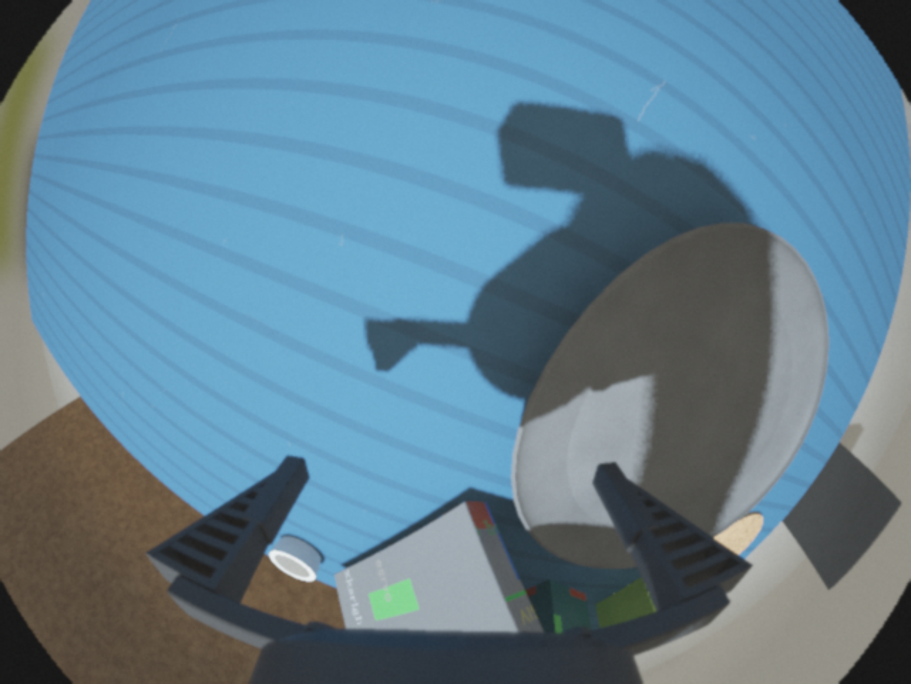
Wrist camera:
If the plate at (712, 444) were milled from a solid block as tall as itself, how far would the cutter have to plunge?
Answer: 1.2 cm.
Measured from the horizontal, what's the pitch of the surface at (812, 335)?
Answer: 23 degrees.
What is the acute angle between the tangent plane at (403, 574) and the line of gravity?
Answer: 32 degrees.
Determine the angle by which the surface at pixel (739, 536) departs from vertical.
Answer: 90 degrees.
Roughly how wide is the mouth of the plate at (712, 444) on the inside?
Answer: 21.5 cm.
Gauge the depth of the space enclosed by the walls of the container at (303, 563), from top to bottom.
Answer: 1.4 cm.
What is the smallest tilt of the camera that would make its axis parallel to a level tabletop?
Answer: 71 degrees.
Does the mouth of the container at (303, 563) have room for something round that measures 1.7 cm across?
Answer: Yep.
